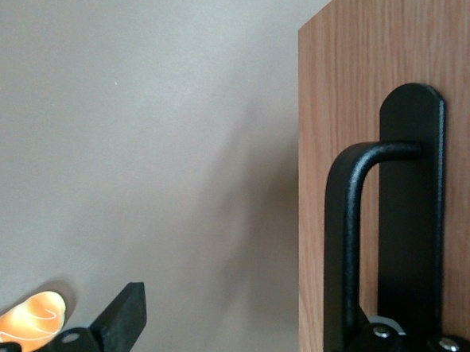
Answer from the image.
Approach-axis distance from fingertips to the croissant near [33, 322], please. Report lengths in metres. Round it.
0.10
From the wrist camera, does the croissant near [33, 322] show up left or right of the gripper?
left
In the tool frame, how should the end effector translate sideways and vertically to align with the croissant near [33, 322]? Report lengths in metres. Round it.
left 0.19, down 0.10
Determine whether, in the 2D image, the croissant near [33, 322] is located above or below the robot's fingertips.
below
